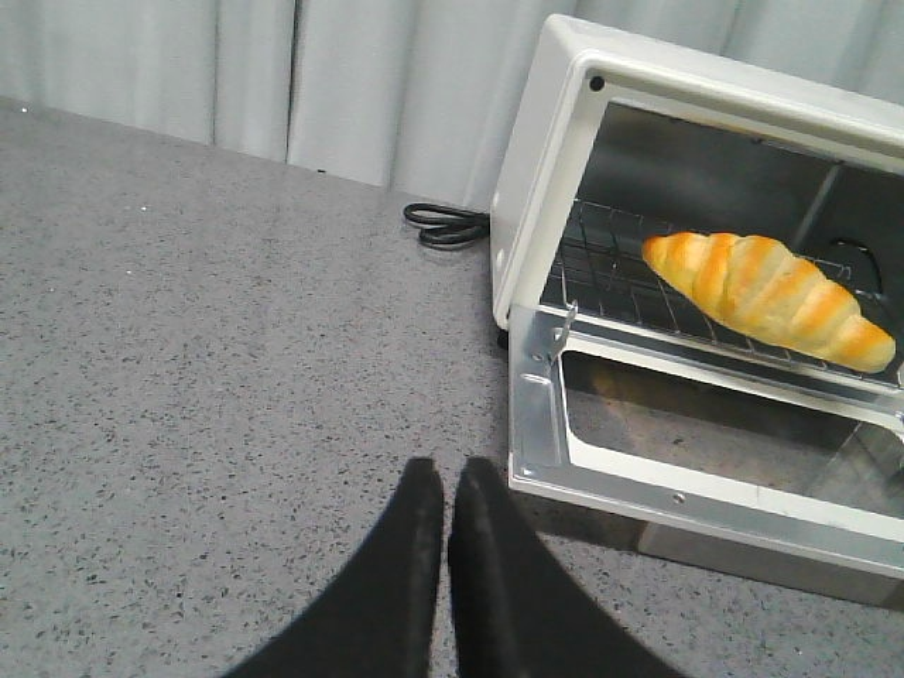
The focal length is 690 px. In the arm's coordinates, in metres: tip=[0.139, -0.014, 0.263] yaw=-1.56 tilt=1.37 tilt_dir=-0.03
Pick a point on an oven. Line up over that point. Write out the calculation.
Oven: pixel (544, 170)
Where the gripper would land: below the image
Gap right in the image ~ 0.069 m
Gap up in the image ~ 0.310 m
Image right, in the arm's axes = (cos(yaw), sin(yaw)) = (cos(-1.56), sin(-1.56)) = (0.011, -1.000)
Image up, in the arm's axes = (-sin(yaw), cos(yaw)) = (1.000, 0.011)
Move = gap right * image right + gap up * image up = 0.069 * (0.011, -1.000) + 0.310 * (1.000, 0.011) = (0.311, -0.066) m
Target = tip + move = (0.139, -0.014) + (0.311, -0.066) = (0.450, -0.080) m
Distance to move = sqrt(0.311**2 + (-0.066)**2) = 0.318 m
Lined up before the move (within 0.02 m)? 0.318 >= 0.02, so no
